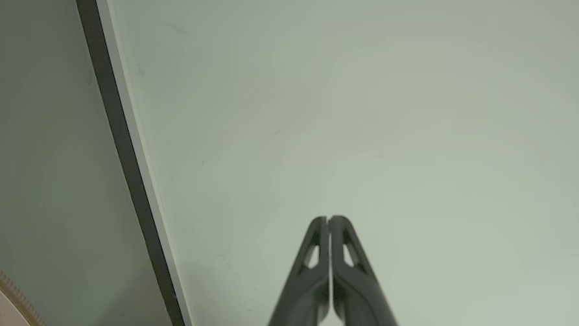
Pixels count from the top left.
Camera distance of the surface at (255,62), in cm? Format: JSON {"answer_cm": 67.4}
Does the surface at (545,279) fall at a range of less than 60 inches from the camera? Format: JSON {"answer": true}
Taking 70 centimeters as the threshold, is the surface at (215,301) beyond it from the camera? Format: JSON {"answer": true}
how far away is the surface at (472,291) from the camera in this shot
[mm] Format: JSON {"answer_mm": 812}
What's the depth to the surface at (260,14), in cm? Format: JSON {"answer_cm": 64.2}
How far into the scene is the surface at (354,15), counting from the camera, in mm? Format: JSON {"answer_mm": 620}
